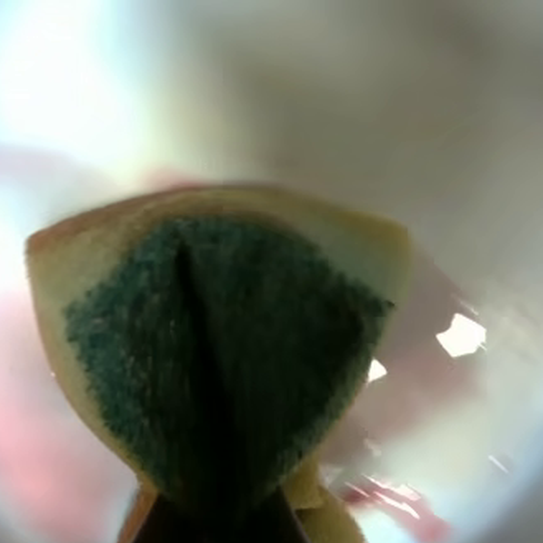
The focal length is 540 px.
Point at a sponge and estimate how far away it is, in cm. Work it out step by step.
Pixel: (217, 291)
Endpoints: (204, 189), (266, 499)
Apparent span = √((266 - 204)² + (499 - 189)²) = 316 px
True span ≈ 4.8 cm
Depth = focal length × true span / apparent span = 540 × 4.8 / 316 = 8.2 cm
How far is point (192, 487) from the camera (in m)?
0.07
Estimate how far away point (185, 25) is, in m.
0.08
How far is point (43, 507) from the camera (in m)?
0.10
